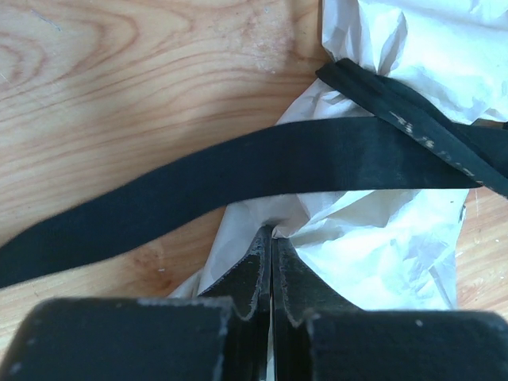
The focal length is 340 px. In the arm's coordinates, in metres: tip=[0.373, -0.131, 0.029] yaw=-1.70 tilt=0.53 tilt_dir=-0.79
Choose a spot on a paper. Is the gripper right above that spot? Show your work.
Paper: at (480, 53)
Where the gripper would land: (258, 212)
Error right in the picture ≈ 0.069 m
Error up in the picture ≈ 0.074 m
Picture right, in the arm's axes = (cos(yaw), sin(yaw)) = (cos(-1.70), sin(-1.70)) = (-0.129, -0.992)
Picture up, in the arm's axes = (-sin(yaw), cos(yaw)) = (0.992, -0.129)
Move = error right × picture right + error up × picture up = 0.069 × (-0.129, -0.992) + 0.074 × (0.992, -0.129) = (0.065, -0.078) m
New position = tip + move = (0.373, -0.131) + (0.065, -0.078) = (0.438, -0.209) m
Distance to move = √(0.065² + (-0.078)²) = 0.102 m
Lined up (within 0.02 m)? 0.102 ≥ 0.02, so no
